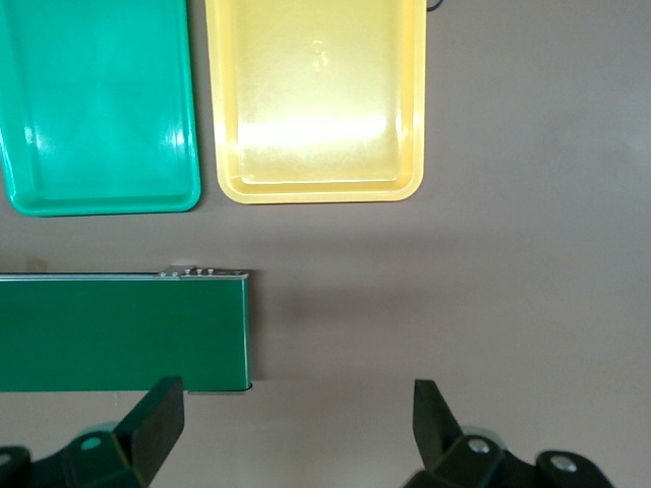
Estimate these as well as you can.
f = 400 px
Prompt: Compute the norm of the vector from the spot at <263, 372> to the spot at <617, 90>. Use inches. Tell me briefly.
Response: From the spot at <263, 372> to the spot at <617, 90> it is 24.3 inches.

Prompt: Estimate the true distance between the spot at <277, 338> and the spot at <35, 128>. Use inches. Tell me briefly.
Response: From the spot at <277, 338> to the spot at <35, 128> it is 16.9 inches.

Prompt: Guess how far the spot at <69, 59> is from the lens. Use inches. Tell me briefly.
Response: The z-distance from the camera to the spot at <69, 59> is 19.7 inches.

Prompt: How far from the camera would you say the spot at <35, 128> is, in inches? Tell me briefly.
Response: Looking through the camera, the spot at <35, 128> is about 20.3 inches away.

